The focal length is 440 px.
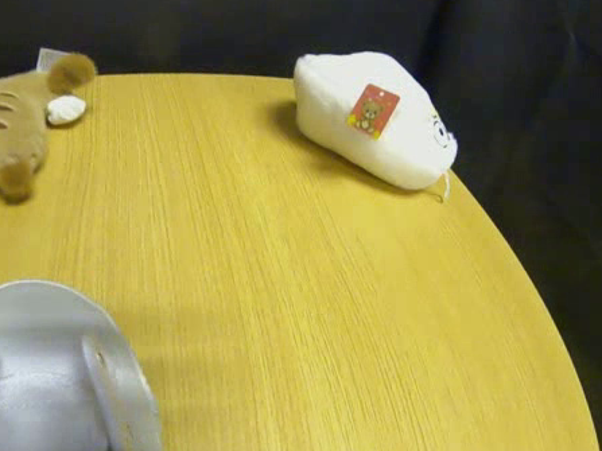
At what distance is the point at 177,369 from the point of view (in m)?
0.250

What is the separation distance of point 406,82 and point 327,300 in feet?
0.898

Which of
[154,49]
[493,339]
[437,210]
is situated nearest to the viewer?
[493,339]

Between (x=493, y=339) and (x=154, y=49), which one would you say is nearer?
(x=493, y=339)

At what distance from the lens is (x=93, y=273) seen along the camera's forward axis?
29.1cm

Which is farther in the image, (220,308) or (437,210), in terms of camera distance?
(437,210)

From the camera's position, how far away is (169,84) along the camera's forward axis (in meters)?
0.569

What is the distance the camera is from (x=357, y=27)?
0.711 metres

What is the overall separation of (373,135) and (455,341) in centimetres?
20.8

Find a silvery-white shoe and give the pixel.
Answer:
(30, 430)

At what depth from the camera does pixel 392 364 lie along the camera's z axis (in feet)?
0.958

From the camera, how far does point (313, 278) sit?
0.337 metres

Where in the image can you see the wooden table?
(299, 335)

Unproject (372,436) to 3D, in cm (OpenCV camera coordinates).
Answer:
(5.4, 14.4, 24.6)

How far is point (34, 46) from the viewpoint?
527 millimetres

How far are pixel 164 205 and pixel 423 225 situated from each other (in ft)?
0.803

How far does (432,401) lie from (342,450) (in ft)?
0.262

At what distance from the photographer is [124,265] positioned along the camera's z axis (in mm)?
304

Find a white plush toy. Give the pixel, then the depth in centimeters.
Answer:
(373,120), 38.9 centimeters

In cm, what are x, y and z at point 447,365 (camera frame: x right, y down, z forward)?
(11.6, 10.9, 30.3)
